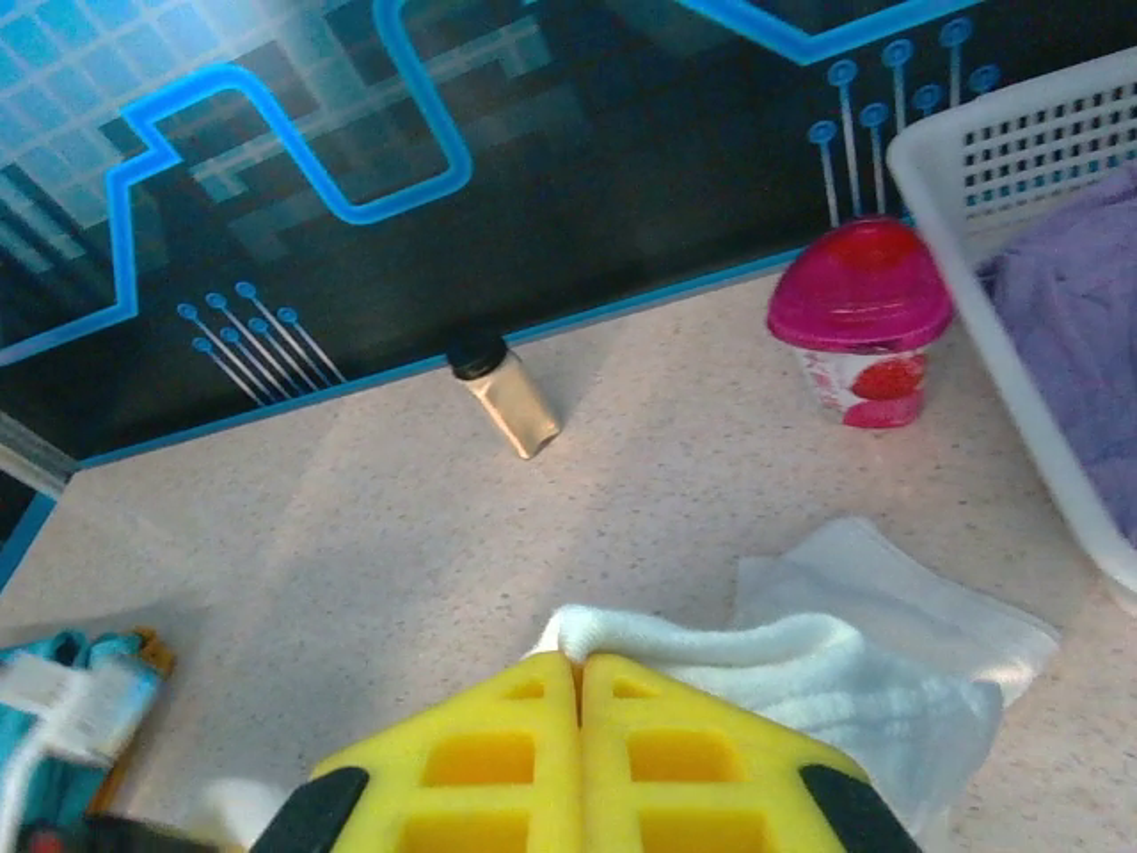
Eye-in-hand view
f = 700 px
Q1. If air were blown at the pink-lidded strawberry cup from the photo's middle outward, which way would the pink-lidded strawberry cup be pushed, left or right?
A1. Right.

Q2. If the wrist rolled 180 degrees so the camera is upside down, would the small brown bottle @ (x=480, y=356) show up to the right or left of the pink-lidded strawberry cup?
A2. Right.

